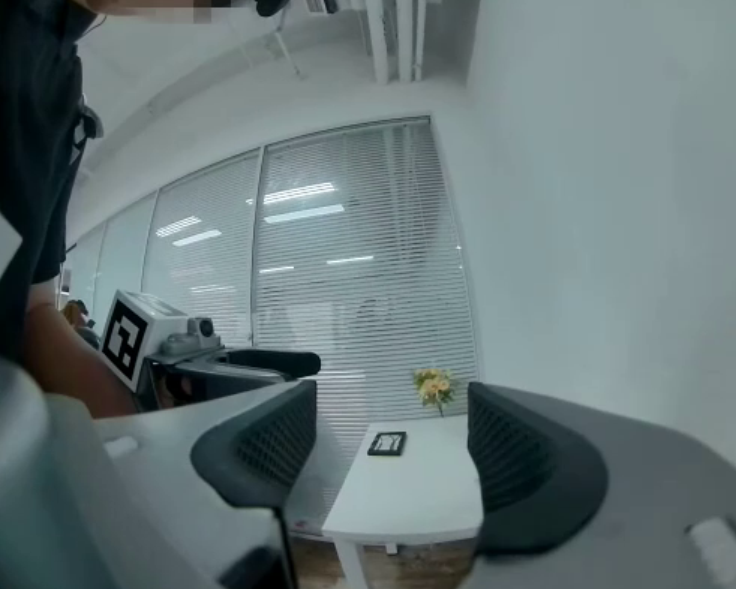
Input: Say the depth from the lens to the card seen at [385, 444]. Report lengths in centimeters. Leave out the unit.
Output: 76.3
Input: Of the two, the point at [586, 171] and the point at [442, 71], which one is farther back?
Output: point at [442, 71]
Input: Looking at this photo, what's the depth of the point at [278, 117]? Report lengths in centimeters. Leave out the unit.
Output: 128.2
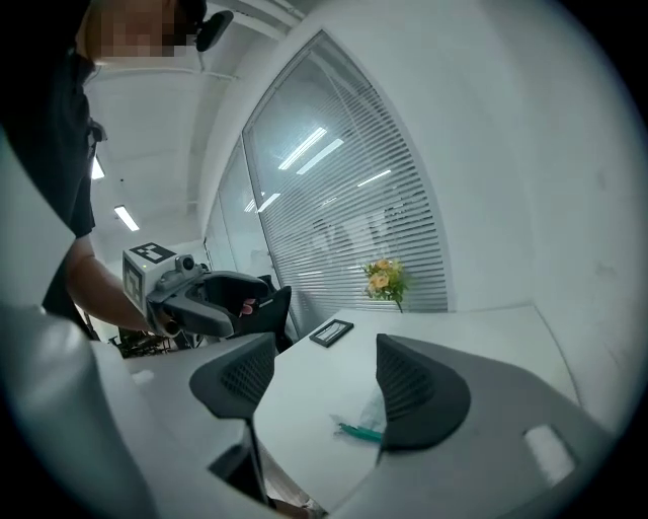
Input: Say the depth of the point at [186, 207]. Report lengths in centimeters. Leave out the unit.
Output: 305.0
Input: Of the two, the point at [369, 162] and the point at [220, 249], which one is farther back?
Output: point at [220, 249]
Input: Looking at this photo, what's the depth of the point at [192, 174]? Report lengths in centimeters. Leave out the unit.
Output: 228.7
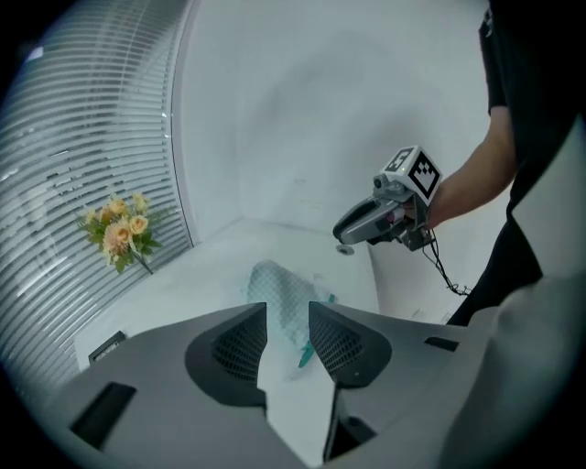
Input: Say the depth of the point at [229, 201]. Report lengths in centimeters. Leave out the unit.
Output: 61.6
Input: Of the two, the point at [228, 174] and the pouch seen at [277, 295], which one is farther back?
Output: point at [228, 174]
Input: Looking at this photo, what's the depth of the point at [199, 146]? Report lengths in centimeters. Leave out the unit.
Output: 39.2
